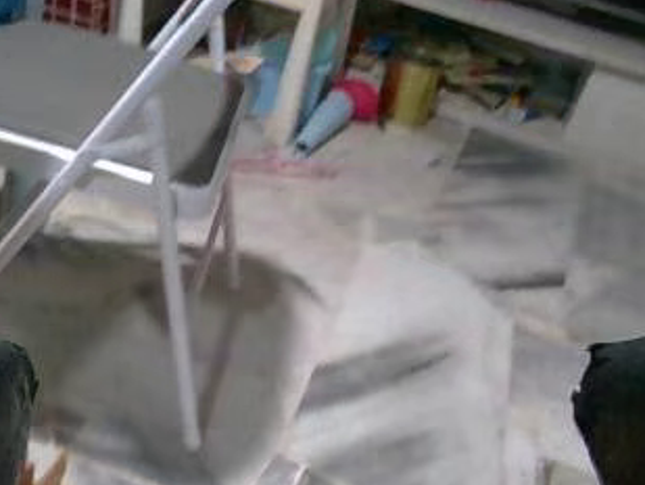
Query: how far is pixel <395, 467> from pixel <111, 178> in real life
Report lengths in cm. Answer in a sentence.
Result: A straight line from pixel <111, 178> to pixel <395, 467> would be 57.6 centimetres long.
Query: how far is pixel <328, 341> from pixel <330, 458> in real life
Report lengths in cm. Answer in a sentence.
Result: A straight line from pixel <330, 458> to pixel <328, 341> would be 26.6 centimetres long.
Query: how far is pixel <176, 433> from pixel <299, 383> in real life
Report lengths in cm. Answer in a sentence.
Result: A straight line from pixel <299, 383> to pixel <176, 433> would be 23.1 centimetres long.
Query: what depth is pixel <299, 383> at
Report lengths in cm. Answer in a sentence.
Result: The distance between the lens and pixel <299, 383> is 129.7 centimetres.
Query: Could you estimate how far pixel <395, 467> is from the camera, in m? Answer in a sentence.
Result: The camera is separated from pixel <395, 467> by 1.194 metres.
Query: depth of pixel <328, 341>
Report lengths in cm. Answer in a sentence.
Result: The distance between the lens and pixel <328, 341> is 140.2 centimetres.
